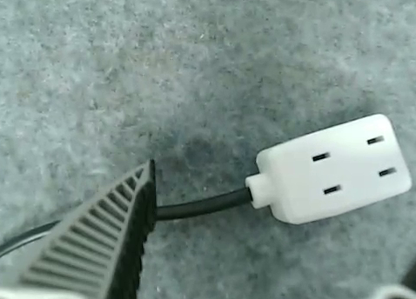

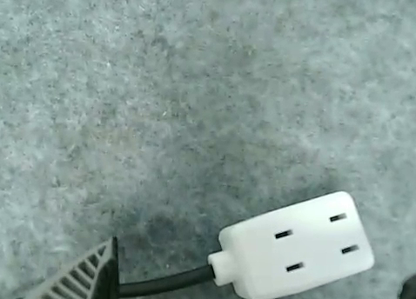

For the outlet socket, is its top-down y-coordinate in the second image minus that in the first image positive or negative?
Positive

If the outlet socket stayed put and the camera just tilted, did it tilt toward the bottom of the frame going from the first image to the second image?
No

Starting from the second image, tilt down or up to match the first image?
Down

